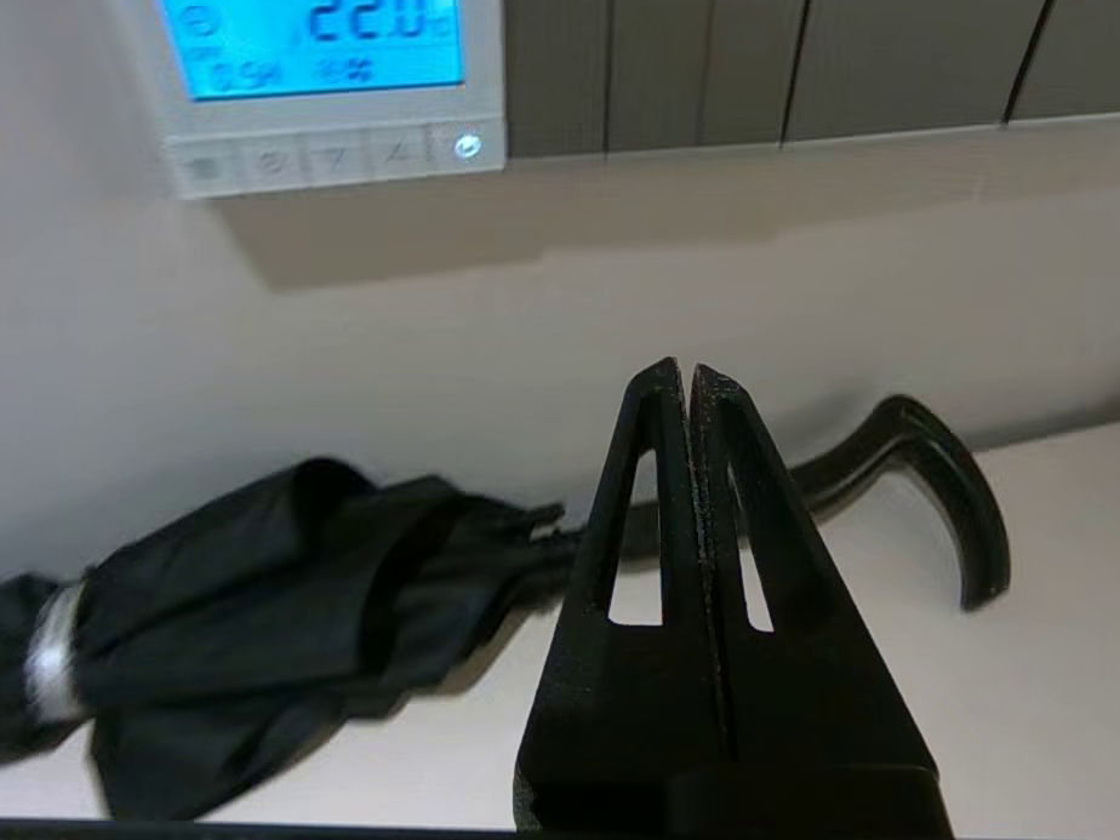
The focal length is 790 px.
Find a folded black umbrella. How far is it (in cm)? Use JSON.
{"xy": [329, 572], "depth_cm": 24.5}
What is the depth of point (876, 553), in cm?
35.0
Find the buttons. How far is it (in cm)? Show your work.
Position in the image: (329, 158)
Edge pixels: (306, 160), (366, 155)
Size in pixels = sqrt((366 - 306)^2 + (160 - 155)^2) = 60 px
Physical size ≈ 1.5 cm
Distance = focal length * physical size / size in pixels = 790 * 1.5 / 60 = 19.8 cm
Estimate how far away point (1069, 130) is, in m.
0.301
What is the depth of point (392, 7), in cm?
18.7
